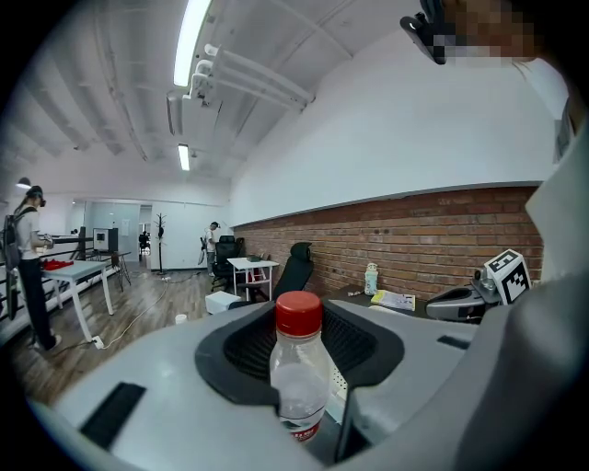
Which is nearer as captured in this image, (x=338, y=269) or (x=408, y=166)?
(x=408, y=166)

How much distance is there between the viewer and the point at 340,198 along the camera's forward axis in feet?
3.531

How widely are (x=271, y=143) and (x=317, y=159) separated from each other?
130.7cm

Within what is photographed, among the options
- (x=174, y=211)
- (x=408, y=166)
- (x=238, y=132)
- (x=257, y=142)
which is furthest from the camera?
(x=174, y=211)

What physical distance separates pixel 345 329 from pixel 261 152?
117.15 inches

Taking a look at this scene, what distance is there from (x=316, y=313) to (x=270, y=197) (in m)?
2.101

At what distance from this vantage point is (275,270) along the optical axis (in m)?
2.122

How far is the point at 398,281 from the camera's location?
81.2 centimetres

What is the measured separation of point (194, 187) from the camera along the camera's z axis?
376.7cm

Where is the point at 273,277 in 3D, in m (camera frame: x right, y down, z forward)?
(-0.347, 0.687, 2.155)

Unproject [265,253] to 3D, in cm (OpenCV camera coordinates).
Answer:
(-50.3, 31.9, 228.8)

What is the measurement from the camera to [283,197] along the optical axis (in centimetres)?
174.5

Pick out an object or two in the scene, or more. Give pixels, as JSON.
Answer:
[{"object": "bottle", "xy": [296, 368]}]

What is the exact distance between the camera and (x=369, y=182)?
2.878 ft

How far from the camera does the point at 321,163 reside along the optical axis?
123.5 centimetres

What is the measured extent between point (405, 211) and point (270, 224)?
75.04 inches

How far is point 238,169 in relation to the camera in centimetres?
377.8
